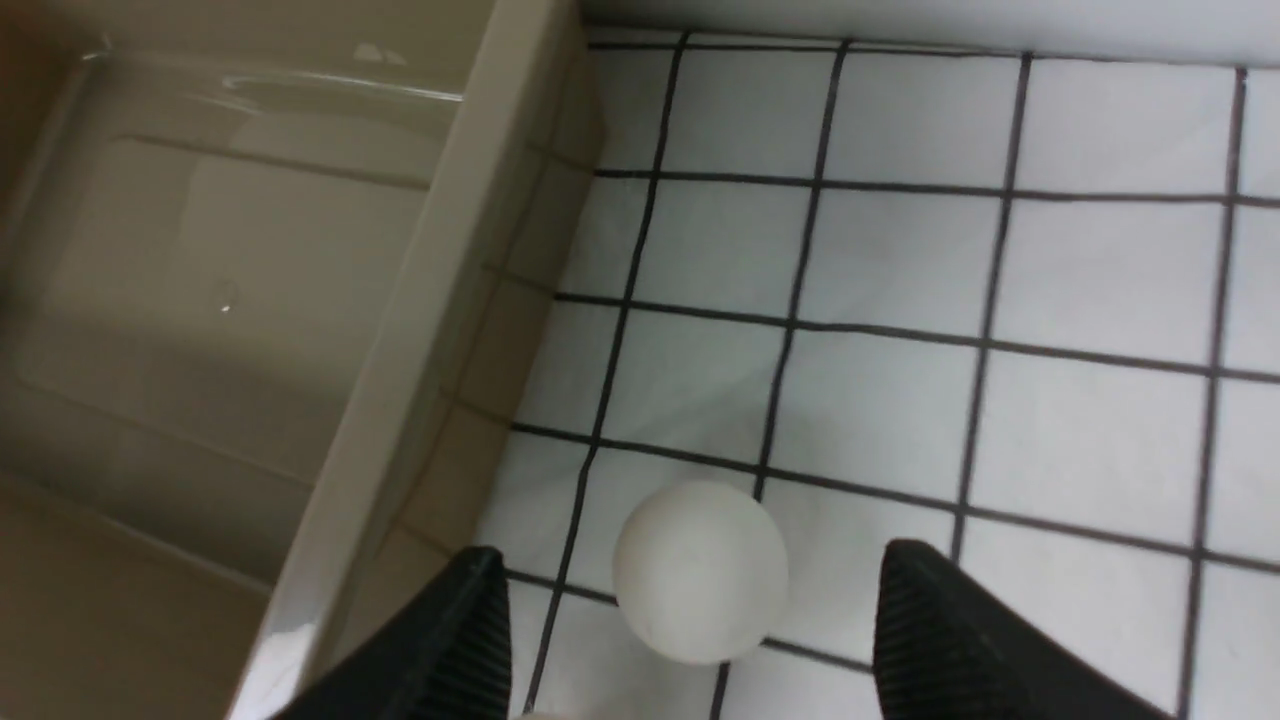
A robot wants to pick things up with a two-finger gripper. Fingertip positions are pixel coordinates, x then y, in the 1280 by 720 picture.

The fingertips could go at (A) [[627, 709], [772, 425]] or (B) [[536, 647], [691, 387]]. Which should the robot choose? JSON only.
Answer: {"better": "A", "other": "slips"}

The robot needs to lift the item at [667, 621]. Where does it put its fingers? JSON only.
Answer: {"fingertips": [[685, 708], [731, 446]]}

